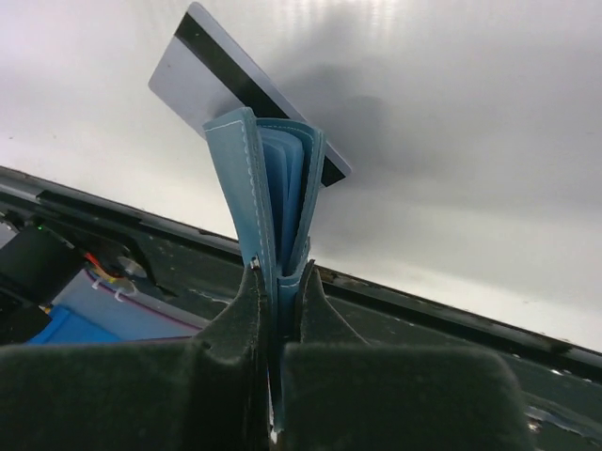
Report the depth value at point (x=550, y=54).
Answer:
9.7 cm
Report the depth value at point (x=435, y=409).
Answer:
3.0 cm
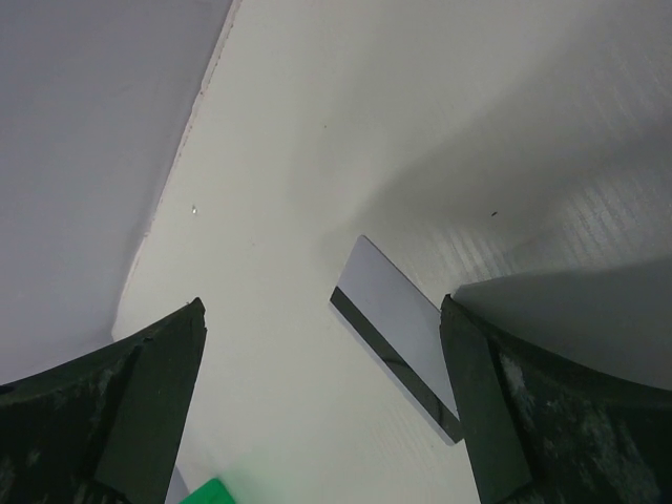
Report the depth value at point (x=502, y=92).
Answer:
11.1 cm
Report the depth value at point (x=539, y=308).
Answer:
12.5 cm
